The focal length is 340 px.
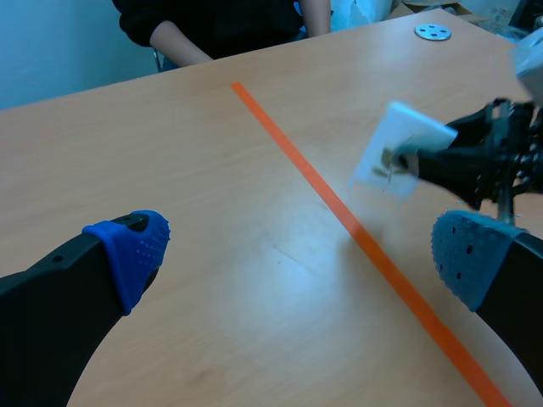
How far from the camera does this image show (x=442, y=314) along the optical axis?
325 millimetres

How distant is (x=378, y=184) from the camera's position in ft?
1.110

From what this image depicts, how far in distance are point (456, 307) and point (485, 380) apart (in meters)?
0.067

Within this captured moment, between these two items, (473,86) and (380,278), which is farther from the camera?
(473,86)

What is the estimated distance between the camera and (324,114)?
0.531 meters

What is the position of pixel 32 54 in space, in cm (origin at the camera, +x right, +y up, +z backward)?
(-59.8, 38.5, -81.4)

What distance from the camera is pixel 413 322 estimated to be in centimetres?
32.0

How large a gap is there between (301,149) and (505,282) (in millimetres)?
409

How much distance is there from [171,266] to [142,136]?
0.233 m

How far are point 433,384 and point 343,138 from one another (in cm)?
33.3

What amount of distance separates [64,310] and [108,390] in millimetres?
264

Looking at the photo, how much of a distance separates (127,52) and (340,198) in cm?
86.4

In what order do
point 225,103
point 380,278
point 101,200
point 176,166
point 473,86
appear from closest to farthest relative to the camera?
point 380,278 < point 101,200 < point 176,166 < point 225,103 < point 473,86

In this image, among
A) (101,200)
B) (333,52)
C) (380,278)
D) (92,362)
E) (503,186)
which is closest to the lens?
(503,186)

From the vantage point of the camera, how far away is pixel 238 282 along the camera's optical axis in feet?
1.133

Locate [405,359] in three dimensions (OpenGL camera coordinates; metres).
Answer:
(0.118, -0.135, -0.298)

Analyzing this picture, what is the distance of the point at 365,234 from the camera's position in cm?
38.5

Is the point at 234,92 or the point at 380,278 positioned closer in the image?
the point at 380,278

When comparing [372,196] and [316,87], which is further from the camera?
[316,87]

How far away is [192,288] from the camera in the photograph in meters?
0.341

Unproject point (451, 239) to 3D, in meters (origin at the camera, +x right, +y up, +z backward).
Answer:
(0.053, -0.009, -0.099)

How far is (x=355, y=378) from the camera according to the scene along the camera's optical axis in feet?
0.949

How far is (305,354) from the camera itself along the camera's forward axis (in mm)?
301
